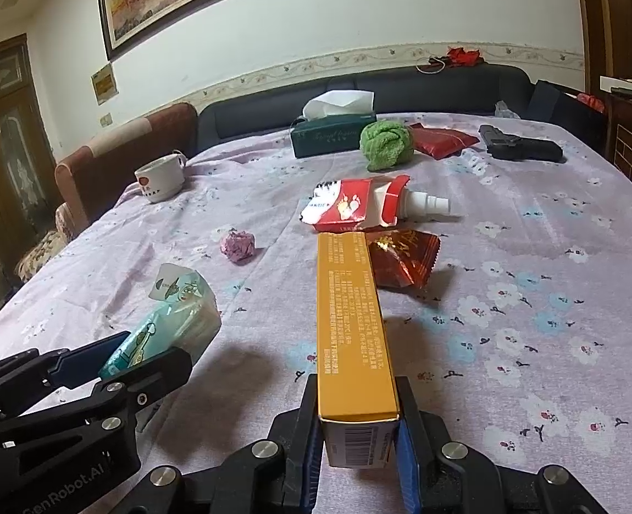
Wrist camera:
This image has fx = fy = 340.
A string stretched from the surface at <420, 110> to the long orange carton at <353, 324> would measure 1492 mm.
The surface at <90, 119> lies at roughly 2322 mm from the camera.
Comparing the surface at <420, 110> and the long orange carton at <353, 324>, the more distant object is the surface at <420, 110>.
